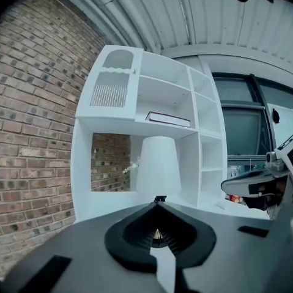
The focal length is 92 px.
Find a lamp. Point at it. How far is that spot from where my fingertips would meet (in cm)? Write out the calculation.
Where the fingertips would meet: pixel (160, 197), depth ≈ 11.0 cm
Lamp: pixel (157, 165), depth ≈ 25.1 cm
Forward = object depth − fingertip depth = 25.1 − 11.0 = 14.1 cm
Right of the fingertips ≈ -0.2 cm
Down from the fingertips ≈ -2.2 cm
Distance = √(forward² + right² + down²) = √(14.1² + (-0.2)² + (-2.2)²) = 14.3 cm
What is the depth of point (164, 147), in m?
0.268
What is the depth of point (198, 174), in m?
0.543
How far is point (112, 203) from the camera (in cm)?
55.8
